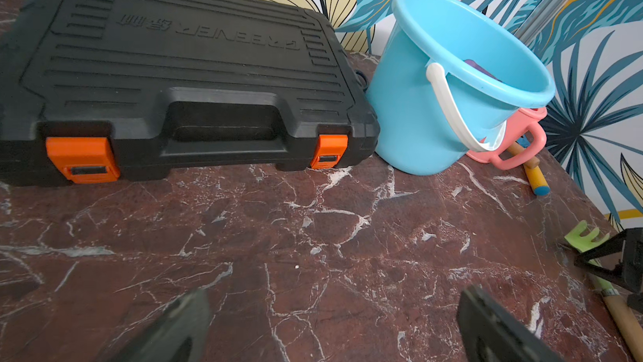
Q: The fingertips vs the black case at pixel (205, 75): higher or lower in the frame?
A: lower
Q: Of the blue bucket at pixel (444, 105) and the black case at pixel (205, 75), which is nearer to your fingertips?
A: blue bucket
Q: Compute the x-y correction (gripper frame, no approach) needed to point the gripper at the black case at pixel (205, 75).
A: left by 135 mm; up by 27 mm
